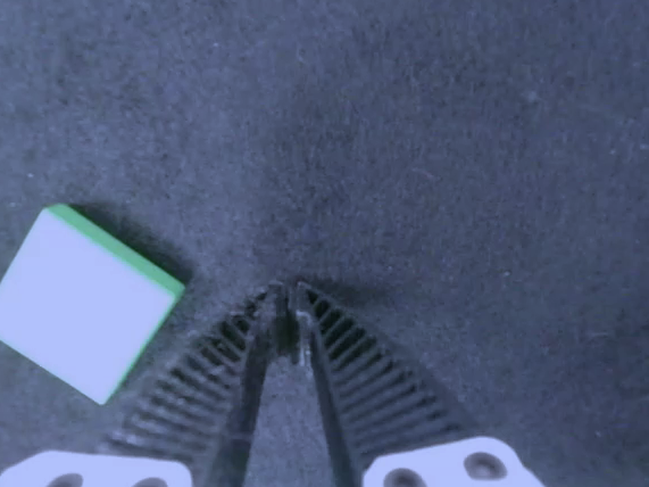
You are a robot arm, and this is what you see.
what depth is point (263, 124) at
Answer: about 11.5 cm
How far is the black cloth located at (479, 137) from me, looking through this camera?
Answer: about 11.3 cm
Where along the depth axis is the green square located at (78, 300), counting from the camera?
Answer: about 11.9 cm
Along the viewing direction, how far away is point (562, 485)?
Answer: about 13.0 cm
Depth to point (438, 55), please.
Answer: about 11.0 cm
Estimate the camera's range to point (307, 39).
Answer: about 11.1 cm
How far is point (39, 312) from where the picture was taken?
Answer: about 12.0 cm
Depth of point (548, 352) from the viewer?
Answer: about 12.3 cm
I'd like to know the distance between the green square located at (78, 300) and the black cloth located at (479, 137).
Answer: about 9.8 cm
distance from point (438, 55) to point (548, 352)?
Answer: about 7.3 cm
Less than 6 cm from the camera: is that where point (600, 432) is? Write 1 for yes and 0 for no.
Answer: 0
